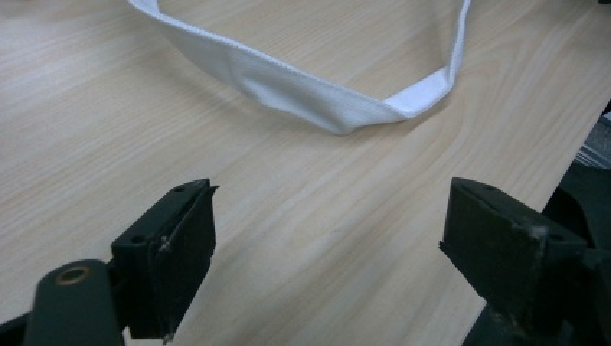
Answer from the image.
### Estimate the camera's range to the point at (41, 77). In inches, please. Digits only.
5.8

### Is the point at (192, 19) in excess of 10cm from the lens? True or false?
true

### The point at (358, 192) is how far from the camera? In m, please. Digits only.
0.136

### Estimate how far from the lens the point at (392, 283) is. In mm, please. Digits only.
118

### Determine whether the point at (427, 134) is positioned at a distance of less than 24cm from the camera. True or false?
true

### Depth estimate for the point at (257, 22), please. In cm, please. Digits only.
18.6

